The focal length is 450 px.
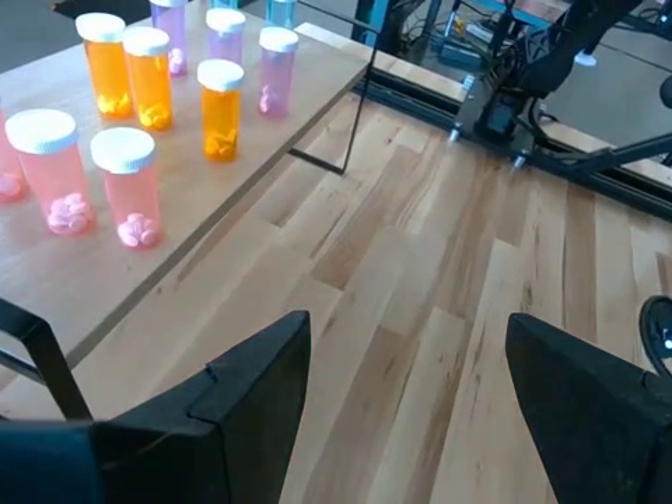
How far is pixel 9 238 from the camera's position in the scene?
244mm

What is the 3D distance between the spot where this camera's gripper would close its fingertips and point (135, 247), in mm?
194

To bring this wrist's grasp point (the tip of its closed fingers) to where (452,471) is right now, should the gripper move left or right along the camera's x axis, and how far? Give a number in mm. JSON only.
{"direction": "right", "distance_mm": 71}

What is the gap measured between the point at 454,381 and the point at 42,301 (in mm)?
312

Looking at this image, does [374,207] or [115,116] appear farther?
[374,207]

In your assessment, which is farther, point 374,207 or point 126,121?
point 374,207

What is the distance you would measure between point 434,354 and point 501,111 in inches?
16.11

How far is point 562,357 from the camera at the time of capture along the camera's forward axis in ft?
0.260

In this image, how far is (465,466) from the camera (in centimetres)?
34.6

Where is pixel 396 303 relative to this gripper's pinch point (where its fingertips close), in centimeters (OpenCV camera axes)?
(4.1, 3.1, 33.9)

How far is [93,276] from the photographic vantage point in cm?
23.7

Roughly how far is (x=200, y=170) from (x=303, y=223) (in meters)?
0.202

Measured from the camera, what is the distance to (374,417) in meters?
0.363

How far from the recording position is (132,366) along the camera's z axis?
0.362 m

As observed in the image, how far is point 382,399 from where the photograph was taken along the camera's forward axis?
37.5cm

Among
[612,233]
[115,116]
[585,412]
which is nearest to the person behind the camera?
[585,412]

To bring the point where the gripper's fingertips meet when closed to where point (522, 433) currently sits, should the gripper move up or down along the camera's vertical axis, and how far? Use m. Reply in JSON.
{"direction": "down", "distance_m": 0.136}

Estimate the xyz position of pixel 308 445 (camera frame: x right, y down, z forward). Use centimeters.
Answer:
(-2.0, 14.5, 34.1)

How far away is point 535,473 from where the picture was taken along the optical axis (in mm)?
351

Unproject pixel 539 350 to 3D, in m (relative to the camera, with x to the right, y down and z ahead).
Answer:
(0.041, 0.020, 0.087)

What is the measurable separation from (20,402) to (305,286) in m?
0.231

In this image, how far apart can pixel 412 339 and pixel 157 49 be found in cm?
30.4

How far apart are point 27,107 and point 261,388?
33.4 centimetres

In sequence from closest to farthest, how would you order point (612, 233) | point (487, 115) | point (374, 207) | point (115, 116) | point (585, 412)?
point (585, 412)
point (115, 116)
point (374, 207)
point (612, 233)
point (487, 115)

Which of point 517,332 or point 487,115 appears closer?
point 517,332

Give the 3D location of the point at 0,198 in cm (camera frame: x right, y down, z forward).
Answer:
(-17.7, -2.9, 25.6)

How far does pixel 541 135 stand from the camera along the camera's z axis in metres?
0.657
